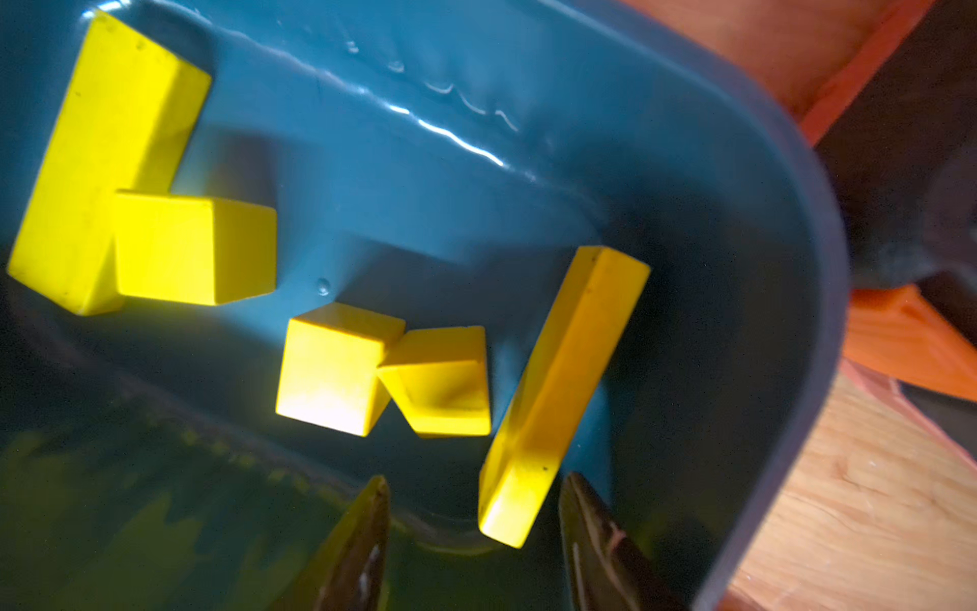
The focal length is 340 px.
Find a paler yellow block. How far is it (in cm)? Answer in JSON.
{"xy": [605, 278], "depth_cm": 9.4}
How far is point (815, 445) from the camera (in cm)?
13.3
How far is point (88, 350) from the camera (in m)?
0.13
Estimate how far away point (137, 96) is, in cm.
11.1
